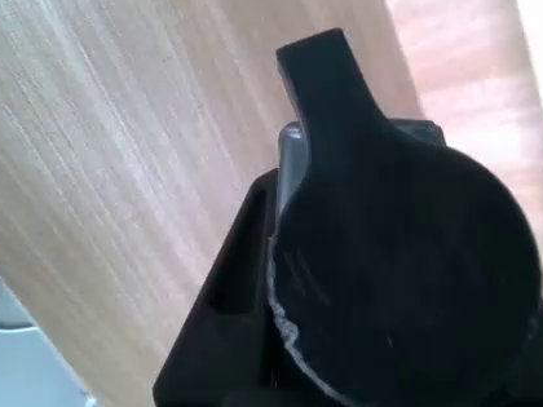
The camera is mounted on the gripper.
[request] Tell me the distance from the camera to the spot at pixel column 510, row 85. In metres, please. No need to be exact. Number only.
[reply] 0.39
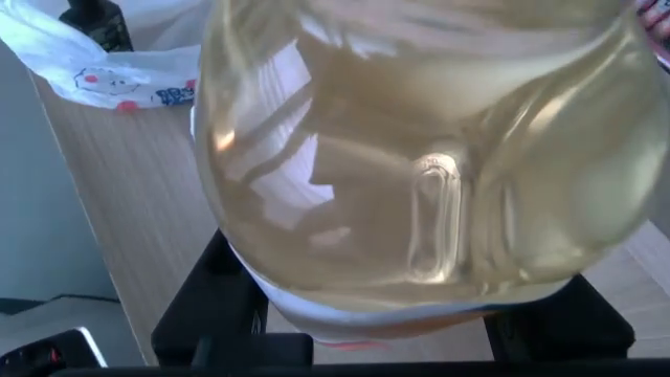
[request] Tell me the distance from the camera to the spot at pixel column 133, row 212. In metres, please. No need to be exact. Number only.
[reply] 0.39
